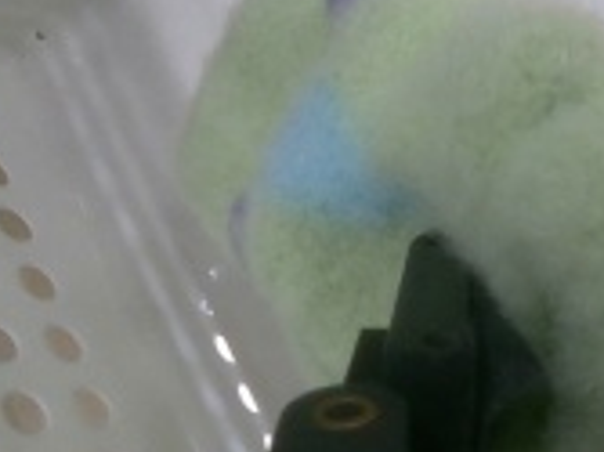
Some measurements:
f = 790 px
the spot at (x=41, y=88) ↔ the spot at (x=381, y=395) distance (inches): 6.9
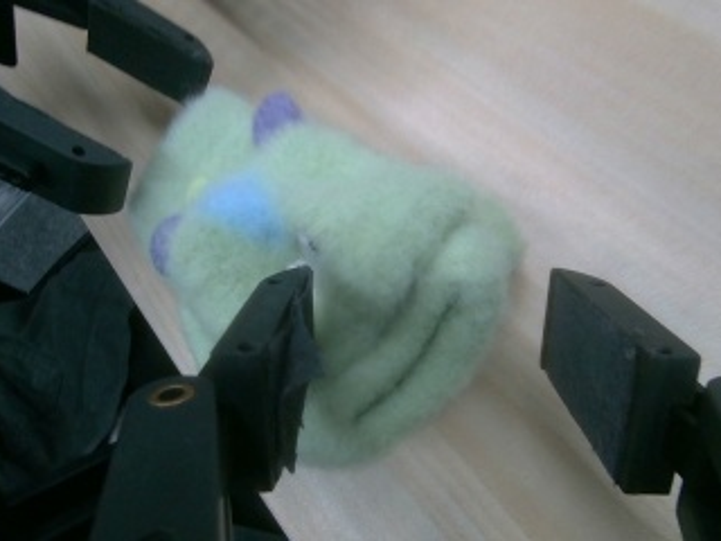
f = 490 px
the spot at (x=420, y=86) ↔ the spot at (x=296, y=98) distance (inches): 1.9
